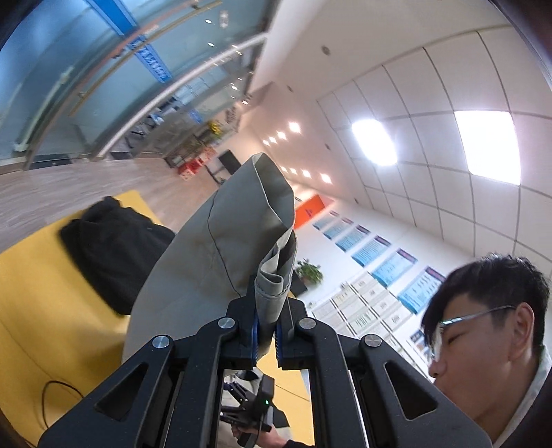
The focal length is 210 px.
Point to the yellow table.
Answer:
(41, 293)

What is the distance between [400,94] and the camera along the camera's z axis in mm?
1453

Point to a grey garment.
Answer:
(224, 241)

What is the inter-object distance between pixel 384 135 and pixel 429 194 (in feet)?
2.96

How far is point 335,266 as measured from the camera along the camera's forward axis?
316.0cm

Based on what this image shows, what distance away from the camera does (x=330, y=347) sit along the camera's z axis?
6.1cm

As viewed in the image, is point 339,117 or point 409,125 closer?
point 409,125

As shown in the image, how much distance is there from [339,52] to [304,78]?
3.487 ft

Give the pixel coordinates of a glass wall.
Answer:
(86, 69)

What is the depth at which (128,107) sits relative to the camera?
4.580 feet

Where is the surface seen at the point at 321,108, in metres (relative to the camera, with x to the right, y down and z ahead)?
(0.896, -1.911, 2.932)

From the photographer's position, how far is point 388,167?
8.059 feet

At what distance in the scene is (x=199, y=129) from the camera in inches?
154.28

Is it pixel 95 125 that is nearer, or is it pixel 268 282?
pixel 268 282

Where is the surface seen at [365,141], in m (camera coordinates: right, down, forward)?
(1.380, -1.191, 2.511)

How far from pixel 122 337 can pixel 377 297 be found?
2.59m

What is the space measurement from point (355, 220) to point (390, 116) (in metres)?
2.27

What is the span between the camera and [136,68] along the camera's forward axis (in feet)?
3.20

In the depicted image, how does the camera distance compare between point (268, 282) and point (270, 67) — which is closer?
point (268, 282)

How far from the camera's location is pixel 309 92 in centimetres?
285.0
